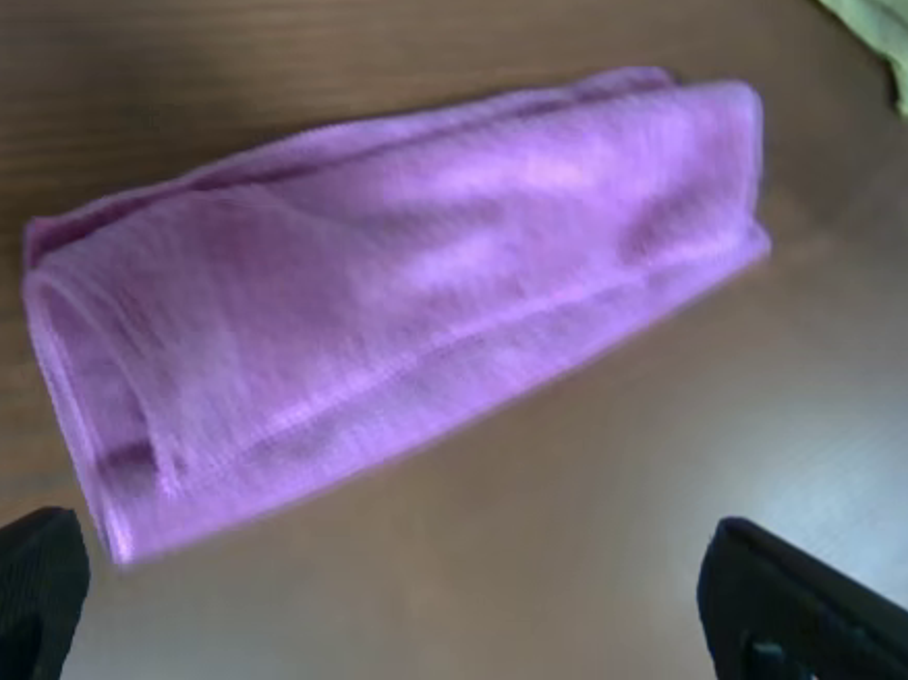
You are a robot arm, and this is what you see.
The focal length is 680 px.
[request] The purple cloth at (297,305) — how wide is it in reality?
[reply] 11.0 cm.
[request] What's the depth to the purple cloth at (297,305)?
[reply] 20.2 cm.
